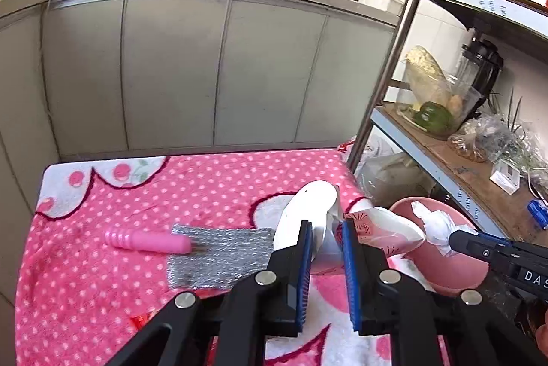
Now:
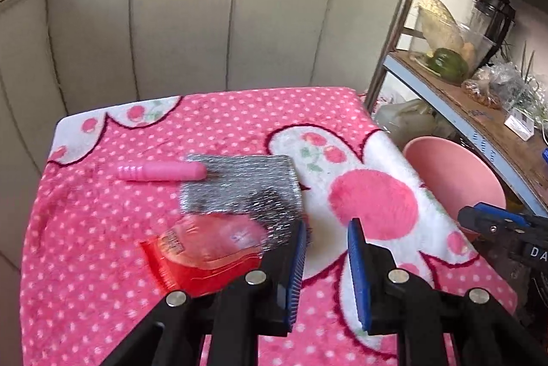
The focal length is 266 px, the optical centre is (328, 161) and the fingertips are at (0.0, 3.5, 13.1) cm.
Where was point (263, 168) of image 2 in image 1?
[246, 243]
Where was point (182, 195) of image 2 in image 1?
[168, 268]
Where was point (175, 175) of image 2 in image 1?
[162, 247]
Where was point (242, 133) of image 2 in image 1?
[227, 202]
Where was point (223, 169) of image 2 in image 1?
[208, 242]
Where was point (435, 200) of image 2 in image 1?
[417, 270]
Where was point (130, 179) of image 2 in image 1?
[117, 245]
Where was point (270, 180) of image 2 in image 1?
[254, 256]
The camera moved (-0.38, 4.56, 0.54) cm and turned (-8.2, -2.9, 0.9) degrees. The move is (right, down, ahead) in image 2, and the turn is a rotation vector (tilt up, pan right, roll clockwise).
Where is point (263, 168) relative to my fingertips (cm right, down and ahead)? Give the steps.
Same point in image 1: (246, 243)
Lens distortion: too large to triangulate
Depth by eye ≈ 29.6 cm
Right of the camera ≈ -7.4 cm
Down from the camera ≈ 0.8 cm
Offset = (right, down, depth) − fingertips = (-7.4, 0.8, 29.6) − (0.0, 3.5, 13.1) = (-7.4, -2.7, 16.5) cm
Is that point where the fingertips would close? no
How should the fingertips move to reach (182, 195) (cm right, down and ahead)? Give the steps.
Same point in image 1: (168, 268)
Lens distortion: too large to triangulate
Depth by eye ≈ 23.9 cm
Right of the camera ≈ -14.9 cm
Down from the camera ≈ 3.5 cm
Offset = (right, down, depth) − fingertips = (-14.9, 3.5, 23.9) − (0.0, 3.5, 13.1) = (-14.9, 0.0, 10.8) cm
Is that point where the fingertips would close? no
